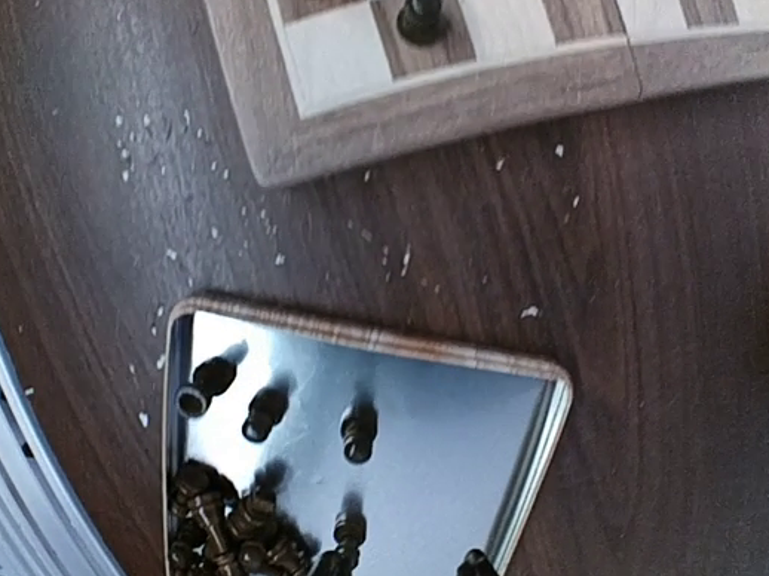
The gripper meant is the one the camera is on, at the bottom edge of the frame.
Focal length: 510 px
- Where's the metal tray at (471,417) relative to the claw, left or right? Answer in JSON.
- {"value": "right"}
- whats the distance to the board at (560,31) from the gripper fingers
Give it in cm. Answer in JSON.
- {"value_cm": 17.0}
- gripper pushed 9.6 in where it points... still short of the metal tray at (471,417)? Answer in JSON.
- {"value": false}
